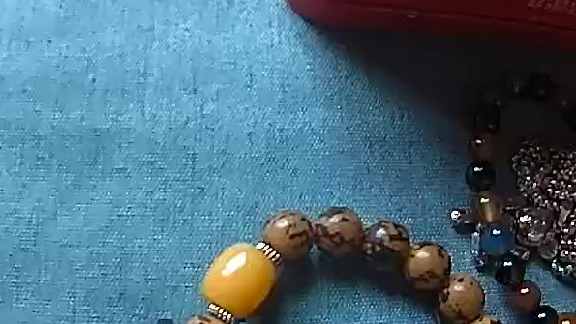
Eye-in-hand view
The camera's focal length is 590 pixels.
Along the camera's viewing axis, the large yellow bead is 12.0 centimetres out.
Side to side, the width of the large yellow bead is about 1.3 centimetres.
